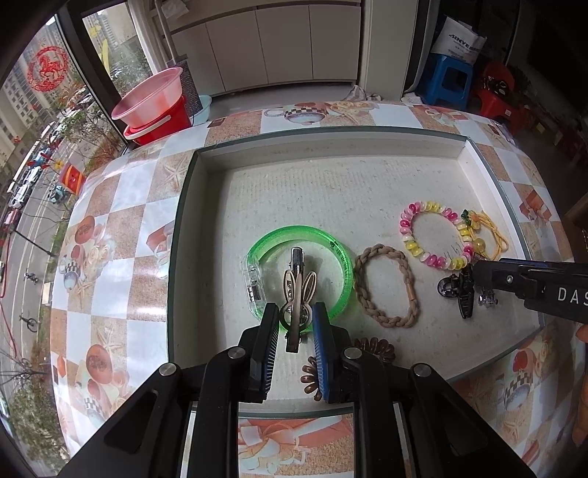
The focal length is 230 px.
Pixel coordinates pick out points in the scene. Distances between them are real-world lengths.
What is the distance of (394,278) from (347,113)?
0.199 meters

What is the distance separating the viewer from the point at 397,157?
20.3 cm

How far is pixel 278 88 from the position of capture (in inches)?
48.75

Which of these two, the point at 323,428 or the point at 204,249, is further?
the point at 204,249

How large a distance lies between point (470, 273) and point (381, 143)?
143 millimetres

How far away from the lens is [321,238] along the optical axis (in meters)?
0.157

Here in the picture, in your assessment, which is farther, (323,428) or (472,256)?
(472,256)

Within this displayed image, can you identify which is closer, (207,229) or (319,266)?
(319,266)

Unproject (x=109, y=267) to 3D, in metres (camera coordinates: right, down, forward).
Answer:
(-0.202, 0.017, 0.183)

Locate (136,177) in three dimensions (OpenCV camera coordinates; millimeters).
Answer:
(-199, -92, 221)

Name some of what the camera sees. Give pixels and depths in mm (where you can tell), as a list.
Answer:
- rabbit-eared hair clip [298, 291]: 138 mm
- green bangle [333, 246]

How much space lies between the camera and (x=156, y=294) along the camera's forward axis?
0.554 feet

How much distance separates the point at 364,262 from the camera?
0.157 metres

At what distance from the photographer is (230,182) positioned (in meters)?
0.202

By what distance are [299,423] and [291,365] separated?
0.046 meters

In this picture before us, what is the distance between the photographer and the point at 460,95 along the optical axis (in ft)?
3.179

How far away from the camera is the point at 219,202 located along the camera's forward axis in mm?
194

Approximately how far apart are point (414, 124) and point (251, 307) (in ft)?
0.896
